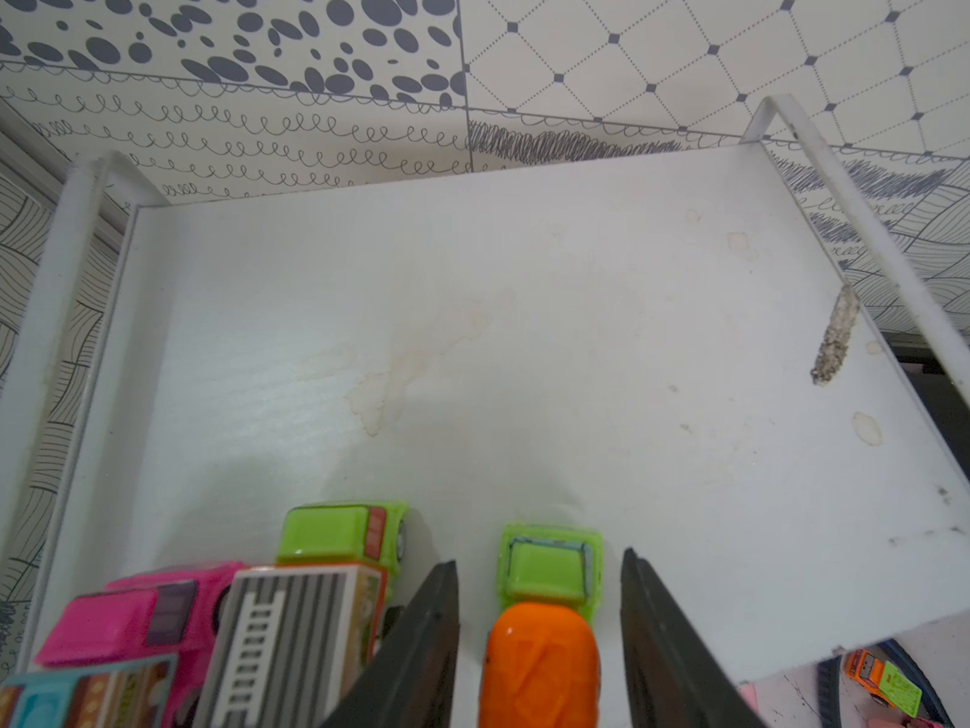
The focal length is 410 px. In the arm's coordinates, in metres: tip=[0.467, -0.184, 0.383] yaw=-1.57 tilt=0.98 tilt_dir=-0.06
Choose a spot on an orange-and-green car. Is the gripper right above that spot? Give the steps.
Orange-and-green car: pixel (543, 654)
Where the gripper would land: (540, 585)
Gap right in the picture: about 0.000 m
Gap up in the picture: about -0.012 m
Picture right, in the arm's axes = (cos(yaw), sin(yaw)) = (cos(-1.57), sin(-1.57)) = (0.001, -1.000)
Picture up, in the arm's axes = (-sin(yaw), cos(yaw)) = (1.000, 0.001)
Move = gap right * picture right + gap up * picture up = 0.000 * (0.001, -1.000) + (-0.012) * (1.000, 0.001) = (-0.012, 0.000) m
Goal = tip + move = (0.467, -0.184) + (-0.012, 0.000) = (0.455, -0.184) m
Distance to move = sqrt((-0.012)^2 + 0.000^2) = 0.012 m
Lined up (within 0.02 m)? 0.012 < 0.02, so yes
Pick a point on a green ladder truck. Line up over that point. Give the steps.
Green ladder truck: pixel (339, 535)
Where the gripper would land: (540, 585)
Gap right in the picture: about -0.048 m
Gap up in the picture: about 0.010 m
Picture right, in the arm's axes = (cos(yaw), sin(yaw)) = (cos(-1.57), sin(-1.57)) = (0.001, -1.000)
Picture up, in the arm's axes = (-sin(yaw), cos(yaw)) = (1.000, 0.001)
Move = gap right * picture right + gap up * picture up = -0.048 * (0.001, -1.000) + 0.010 * (1.000, 0.001) = (0.010, 0.048) m
Goal = tip + move = (0.467, -0.184) + (0.010, 0.048) = (0.477, -0.136) m
Distance to move = sqrt(0.010^2 + 0.048^2) = 0.049 m
Lined up before the move (within 0.02 m)? 0.049 >= 0.02, so no
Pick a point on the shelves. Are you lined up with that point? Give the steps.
Shelves: pixel (533, 315)
Where the gripper would land: (540, 585)
Gap right in the picture: about 0.000 m
Gap up in the picture: about 0.088 m
Picture right, in the arm's axes = (cos(yaw), sin(yaw)) = (cos(-1.57), sin(-1.57)) = (0.001, -1.000)
Picture up, in the arm's axes = (-sin(yaw), cos(yaw)) = (1.000, 0.001)
Move = gap right * picture right + gap up * picture up = 0.000 * (0.001, -1.000) + 0.088 * (1.000, 0.001) = (0.088, 0.000) m
Goal = tip + move = (0.467, -0.184) + (0.088, 0.000) = (0.555, -0.184) m
Distance to move = sqrt(0.088^2 + 0.000^2) = 0.088 m
Lined up (within 0.02 m)? 0.088 >= 0.02, so no
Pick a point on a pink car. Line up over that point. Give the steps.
Pink car: pixel (136, 611)
Where the gripper would land: (540, 585)
Gap right in the picture: about -0.089 m
Gap up in the picture: about -0.005 m
Picture right, in the arm's axes = (cos(yaw), sin(yaw)) = (cos(-1.57), sin(-1.57)) = (0.001, -1.000)
Picture up, in the arm's axes = (-sin(yaw), cos(yaw)) = (1.000, 0.001)
Move = gap right * picture right + gap up * picture up = -0.089 * (0.001, -1.000) + (-0.005) * (1.000, 0.001) = (-0.005, 0.089) m
Goal = tip + move = (0.467, -0.184) + (-0.005, 0.089) = (0.462, -0.095) m
Distance to move = sqrt((-0.005)^2 + 0.089^2) = 0.089 m
Lined up before the move (within 0.02 m)? 0.089 >= 0.02, so no
